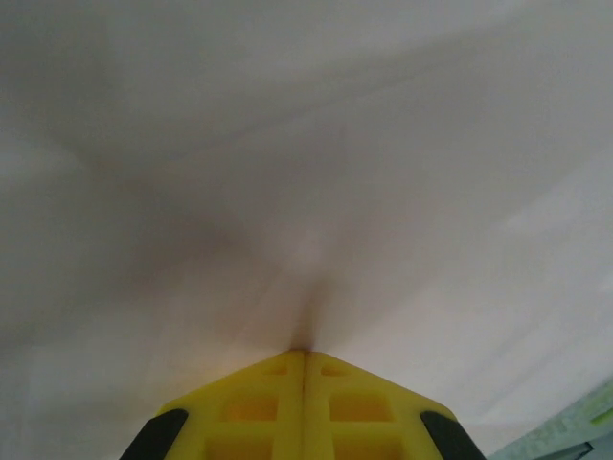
The depth of the point at (258, 213) is 6.2 cm.
Looking at the point at (497, 361) and the point at (478, 138), the camera sits closer to the point at (478, 138).
Between the point at (496, 394) and the point at (436, 103), the one closer to the camera is the point at (436, 103).
